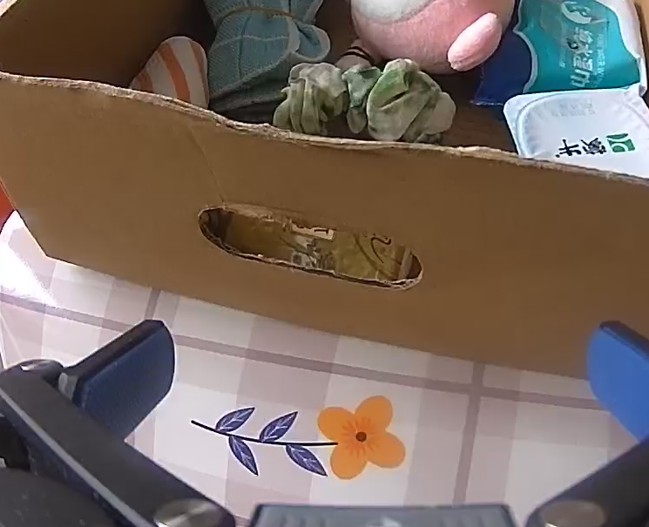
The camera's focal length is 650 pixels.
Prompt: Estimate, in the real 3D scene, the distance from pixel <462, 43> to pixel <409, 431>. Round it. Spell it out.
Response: seventeen centimetres

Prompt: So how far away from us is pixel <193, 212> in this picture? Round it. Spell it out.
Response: twenty-two centimetres

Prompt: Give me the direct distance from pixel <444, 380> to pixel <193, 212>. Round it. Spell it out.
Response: eleven centimetres

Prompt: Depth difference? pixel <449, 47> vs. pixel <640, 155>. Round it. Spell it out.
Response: six centimetres

